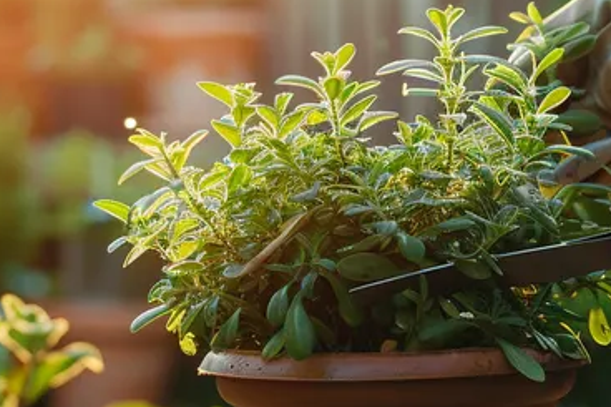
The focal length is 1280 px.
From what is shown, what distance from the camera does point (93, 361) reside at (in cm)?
56

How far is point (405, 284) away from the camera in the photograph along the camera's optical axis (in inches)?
33.7

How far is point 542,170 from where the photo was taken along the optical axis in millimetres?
998

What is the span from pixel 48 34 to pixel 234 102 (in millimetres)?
4017

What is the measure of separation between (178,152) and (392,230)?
7.4 inches

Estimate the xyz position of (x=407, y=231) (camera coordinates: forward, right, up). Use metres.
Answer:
(0.91, 0.07, -0.02)

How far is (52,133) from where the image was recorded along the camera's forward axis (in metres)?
4.64

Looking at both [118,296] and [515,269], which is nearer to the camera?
[515,269]

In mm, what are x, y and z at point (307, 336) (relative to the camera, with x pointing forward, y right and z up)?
(829, 2, -86)

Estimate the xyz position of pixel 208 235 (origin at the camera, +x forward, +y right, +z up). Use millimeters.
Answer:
(930, -70, -23)

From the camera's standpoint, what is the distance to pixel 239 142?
35.7 inches

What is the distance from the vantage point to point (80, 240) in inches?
168

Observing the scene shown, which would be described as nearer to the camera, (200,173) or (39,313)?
(39,313)

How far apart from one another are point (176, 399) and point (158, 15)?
1.50 m

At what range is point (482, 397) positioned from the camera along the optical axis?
854 mm

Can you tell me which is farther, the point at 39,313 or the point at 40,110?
the point at 40,110

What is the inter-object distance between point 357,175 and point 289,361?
0.14 m

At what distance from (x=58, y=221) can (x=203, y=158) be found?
0.53m

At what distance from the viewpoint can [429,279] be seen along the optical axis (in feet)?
2.83

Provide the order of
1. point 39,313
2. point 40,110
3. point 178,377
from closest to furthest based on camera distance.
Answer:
point 39,313 < point 178,377 < point 40,110

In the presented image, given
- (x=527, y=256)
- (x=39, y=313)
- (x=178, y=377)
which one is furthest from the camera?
(x=178, y=377)

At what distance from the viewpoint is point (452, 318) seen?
868mm

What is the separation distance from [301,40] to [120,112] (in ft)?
2.42
